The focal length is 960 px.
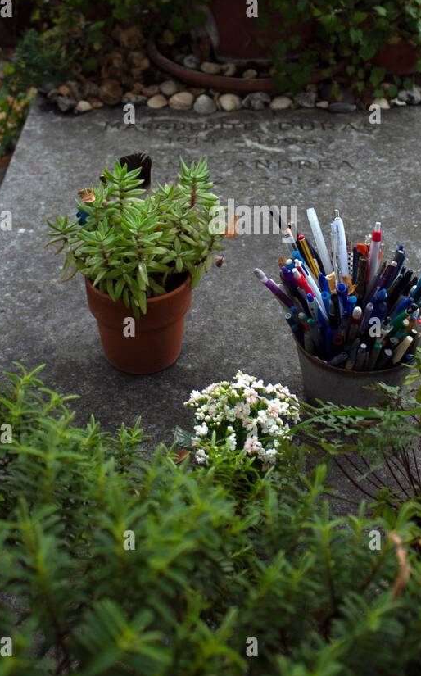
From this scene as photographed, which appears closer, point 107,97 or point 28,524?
point 28,524

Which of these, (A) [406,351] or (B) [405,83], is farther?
(B) [405,83]

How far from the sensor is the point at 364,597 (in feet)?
4.49

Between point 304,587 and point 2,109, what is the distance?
9.85 feet

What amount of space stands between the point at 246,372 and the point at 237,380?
38 cm

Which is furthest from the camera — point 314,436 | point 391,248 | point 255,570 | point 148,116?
point 148,116

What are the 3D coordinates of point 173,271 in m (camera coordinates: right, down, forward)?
(-0.09, -0.16, 2.37)

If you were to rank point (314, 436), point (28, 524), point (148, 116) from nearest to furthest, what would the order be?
1. point (28, 524)
2. point (314, 436)
3. point (148, 116)

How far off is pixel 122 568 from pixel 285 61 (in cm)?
292

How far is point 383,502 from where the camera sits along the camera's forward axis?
1734 mm

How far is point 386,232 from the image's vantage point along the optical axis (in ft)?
10.1

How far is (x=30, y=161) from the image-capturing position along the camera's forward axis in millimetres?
3470

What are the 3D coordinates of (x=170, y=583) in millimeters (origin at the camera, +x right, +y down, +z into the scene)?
(-51, 319, 1289)

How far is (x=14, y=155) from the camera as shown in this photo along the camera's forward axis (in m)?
3.51

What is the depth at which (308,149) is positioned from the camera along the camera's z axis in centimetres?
354

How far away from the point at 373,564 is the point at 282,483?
457 mm

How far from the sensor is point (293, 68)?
375 centimetres

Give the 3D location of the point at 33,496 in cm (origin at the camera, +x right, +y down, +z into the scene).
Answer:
(-27, 24, 149)

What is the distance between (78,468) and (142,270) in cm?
79

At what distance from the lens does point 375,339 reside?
217 centimetres

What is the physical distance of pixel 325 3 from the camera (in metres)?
3.64

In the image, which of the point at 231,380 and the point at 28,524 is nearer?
the point at 28,524

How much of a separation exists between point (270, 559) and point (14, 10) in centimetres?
435
